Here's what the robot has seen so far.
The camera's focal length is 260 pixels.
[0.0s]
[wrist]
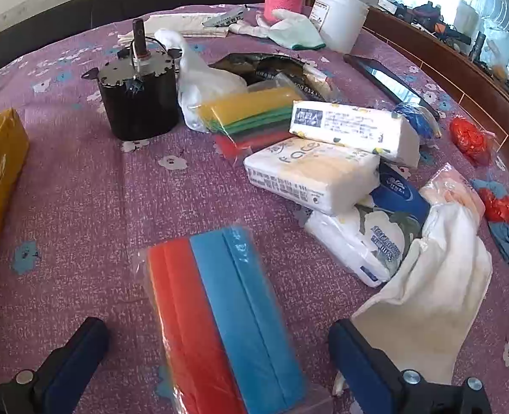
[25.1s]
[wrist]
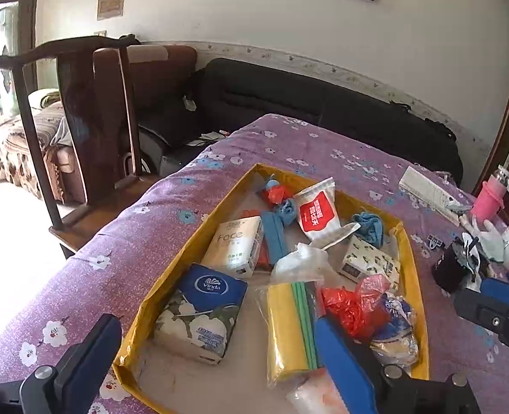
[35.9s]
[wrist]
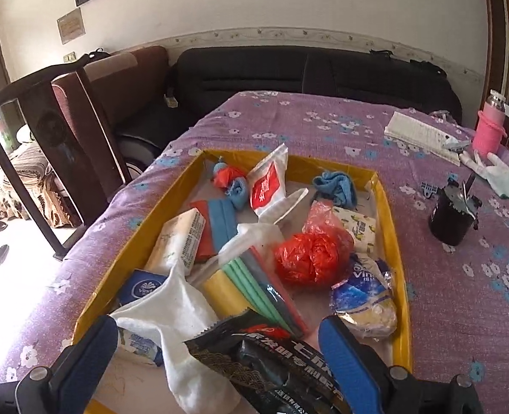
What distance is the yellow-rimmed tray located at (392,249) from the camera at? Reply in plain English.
Close to 21.5 centimetres.
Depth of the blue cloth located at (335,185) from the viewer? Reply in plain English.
Depth: 28.6 centimetres.
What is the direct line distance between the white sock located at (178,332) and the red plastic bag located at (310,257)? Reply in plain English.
They're about 11.3 centimetres apart.
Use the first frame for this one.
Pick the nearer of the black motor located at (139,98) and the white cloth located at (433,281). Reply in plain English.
The white cloth is the nearer one.
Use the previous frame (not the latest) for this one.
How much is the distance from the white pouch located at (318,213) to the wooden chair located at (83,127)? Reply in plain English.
roughly 66.5 centimetres
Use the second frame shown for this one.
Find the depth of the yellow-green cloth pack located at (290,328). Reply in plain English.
17.2 centimetres, roughly.
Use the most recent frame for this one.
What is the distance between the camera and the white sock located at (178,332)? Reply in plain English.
Depth: 15.1 centimetres.
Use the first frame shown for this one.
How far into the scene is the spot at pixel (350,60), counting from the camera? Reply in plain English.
Around 34.2 centimetres.
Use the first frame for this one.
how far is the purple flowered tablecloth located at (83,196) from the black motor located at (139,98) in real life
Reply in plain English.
That's roughly 7.4 centimetres.
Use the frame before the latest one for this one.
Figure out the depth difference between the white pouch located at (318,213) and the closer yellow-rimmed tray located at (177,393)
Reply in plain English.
The white pouch located at (318,213) sits 15.8 centimetres further back.
